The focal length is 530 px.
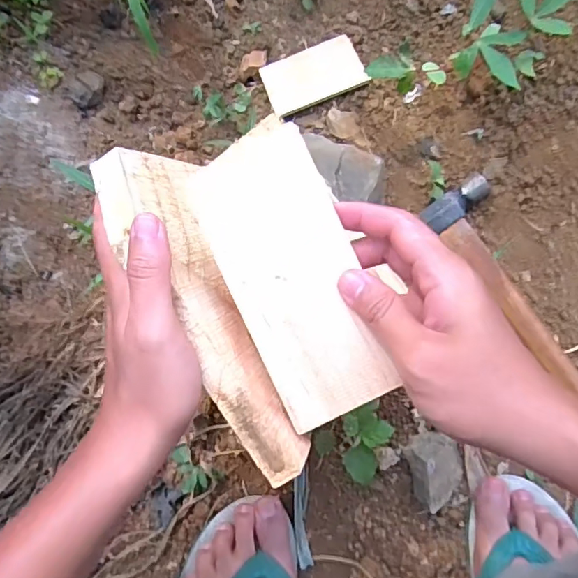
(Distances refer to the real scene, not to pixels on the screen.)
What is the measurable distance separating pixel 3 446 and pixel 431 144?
48.3cm

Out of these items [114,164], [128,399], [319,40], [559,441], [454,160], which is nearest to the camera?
[559,441]

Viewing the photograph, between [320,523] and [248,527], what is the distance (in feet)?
0.243

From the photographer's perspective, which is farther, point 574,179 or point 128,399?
point 574,179

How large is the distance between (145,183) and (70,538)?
0.196 metres

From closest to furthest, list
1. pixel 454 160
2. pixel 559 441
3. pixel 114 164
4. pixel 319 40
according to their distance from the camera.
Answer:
pixel 559 441, pixel 114 164, pixel 454 160, pixel 319 40

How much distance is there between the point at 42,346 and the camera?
51.0 cm

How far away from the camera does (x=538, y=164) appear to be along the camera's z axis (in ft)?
1.567

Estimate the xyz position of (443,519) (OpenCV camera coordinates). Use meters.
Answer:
(0.141, 0.211, 0.485)

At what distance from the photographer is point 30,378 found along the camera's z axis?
496 millimetres

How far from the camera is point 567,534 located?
448mm

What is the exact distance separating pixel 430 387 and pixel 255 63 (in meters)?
0.463

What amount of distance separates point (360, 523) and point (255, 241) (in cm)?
32.6

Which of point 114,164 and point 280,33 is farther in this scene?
point 280,33

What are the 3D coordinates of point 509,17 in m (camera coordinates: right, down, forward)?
(0.206, -0.253, 0.494)

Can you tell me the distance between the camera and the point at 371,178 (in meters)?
0.477

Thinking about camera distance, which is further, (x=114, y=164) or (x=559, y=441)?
(x=114, y=164)

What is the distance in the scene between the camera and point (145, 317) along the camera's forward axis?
0.260 meters

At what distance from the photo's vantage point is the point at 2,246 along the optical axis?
21.07 inches

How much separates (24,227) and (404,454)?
44.5 centimetres

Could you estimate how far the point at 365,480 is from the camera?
0.463 meters

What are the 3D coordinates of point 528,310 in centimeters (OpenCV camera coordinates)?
(21.4, 1.9, 47.3)

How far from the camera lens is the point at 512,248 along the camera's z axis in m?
0.492
